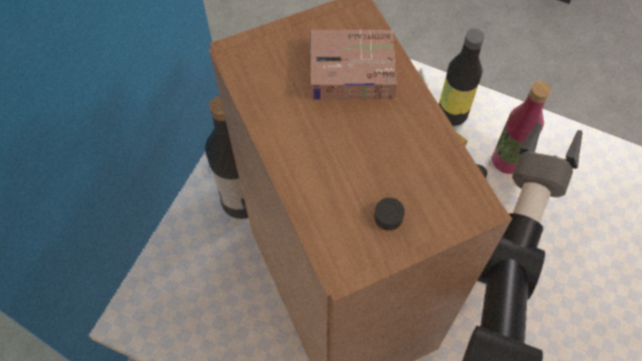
quick check: the surface at (514, 288) or the bottle at (462, 79) closer to cam?
the surface at (514, 288)
What depth does the camera see the box at (351, 64) at?
28.5in
Find the depth of the cap at (389, 213).
26.1in
Identify the one closer to the camera: the surface at (431, 213) or the surface at (277, 289).
the surface at (431, 213)
Estimate the distance between the camera and the surface at (496, 256).
39.0in
How far into the scene is the surface at (619, 176), counting from the camera?
50.0in
